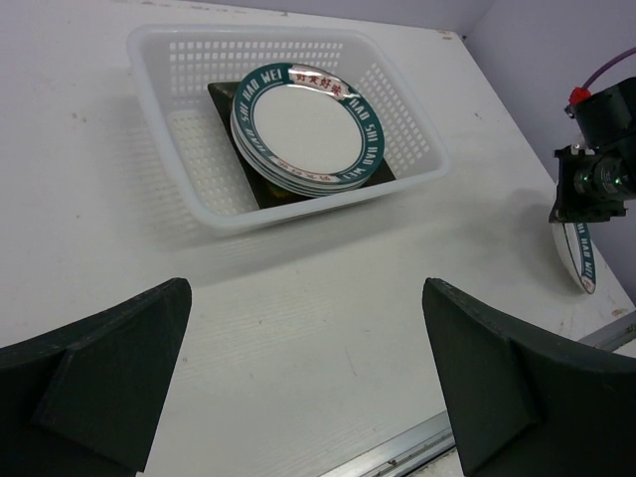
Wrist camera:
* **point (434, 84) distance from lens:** 74.7 cm
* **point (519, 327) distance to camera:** 9.3 cm
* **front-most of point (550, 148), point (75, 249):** point (75, 249)
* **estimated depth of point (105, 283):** 38.1 cm
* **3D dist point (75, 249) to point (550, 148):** 85.0 cm
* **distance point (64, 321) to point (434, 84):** 71.2 cm
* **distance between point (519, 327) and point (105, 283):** 38.9 cm
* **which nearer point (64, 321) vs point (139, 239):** point (64, 321)
